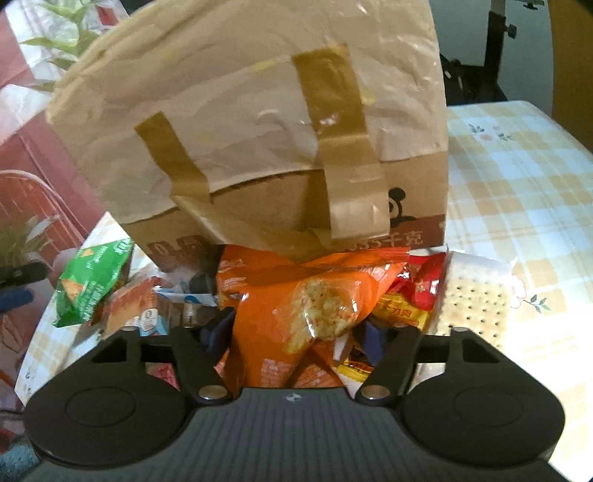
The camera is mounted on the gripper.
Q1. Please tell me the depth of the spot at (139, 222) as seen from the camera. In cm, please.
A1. 22.7 cm

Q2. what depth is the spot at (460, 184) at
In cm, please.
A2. 23.5 cm

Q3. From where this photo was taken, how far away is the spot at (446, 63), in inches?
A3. 28.0 in

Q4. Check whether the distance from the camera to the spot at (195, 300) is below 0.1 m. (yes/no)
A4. no

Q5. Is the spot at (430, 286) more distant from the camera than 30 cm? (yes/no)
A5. no

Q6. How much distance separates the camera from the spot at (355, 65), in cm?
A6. 11.0 cm

